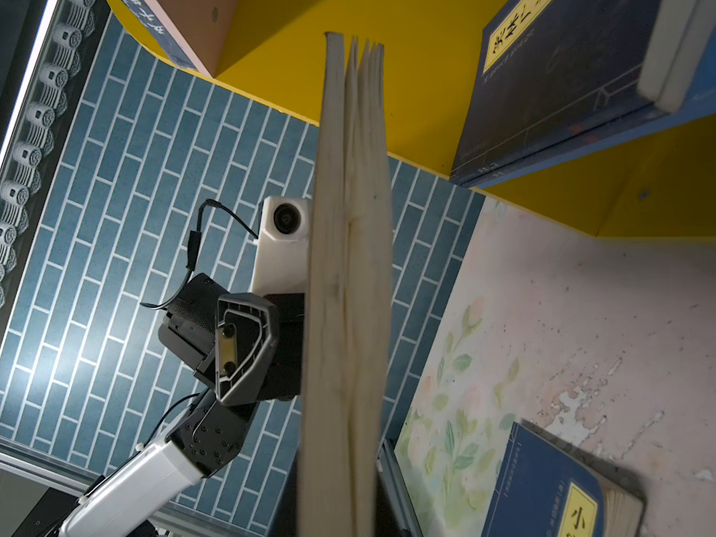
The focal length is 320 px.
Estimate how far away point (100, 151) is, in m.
0.644
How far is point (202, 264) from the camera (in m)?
0.656
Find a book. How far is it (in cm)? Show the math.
Position in the image: (553, 498)
Edge pixels: (498, 479), (640, 519)
Apparent size = √((640 - 498)² + (519 - 479)²) = 148 px
Real size ≈ 12.5 cm
Distance from the camera = focal length · real size / apparent size = 320 · 12.5 / 148 = 27.0 cm
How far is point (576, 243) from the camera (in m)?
0.346
